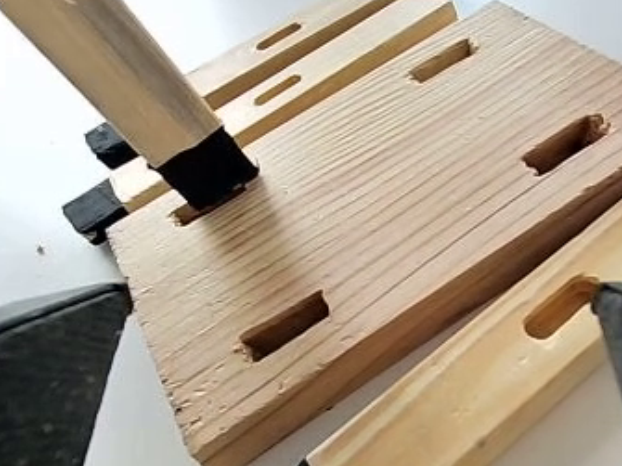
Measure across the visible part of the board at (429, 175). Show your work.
Real size ≈ 22.9 cm
Edge pixels: (156, 361), (605, 57)
Apparent size = √((605 - 156)² + (361 - 57)²) = 542 px
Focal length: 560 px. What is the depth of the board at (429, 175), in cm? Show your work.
Distance = focal length × real size / apparent size = 560 × 22.9 / 542 = 23.7 cm
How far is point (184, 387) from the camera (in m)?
0.205
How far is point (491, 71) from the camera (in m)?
0.265
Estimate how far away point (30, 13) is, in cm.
19.0
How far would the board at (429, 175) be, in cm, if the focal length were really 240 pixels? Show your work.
Distance = focal length × real size / apparent size = 240 × 22.9 / 542 = 10.1 cm
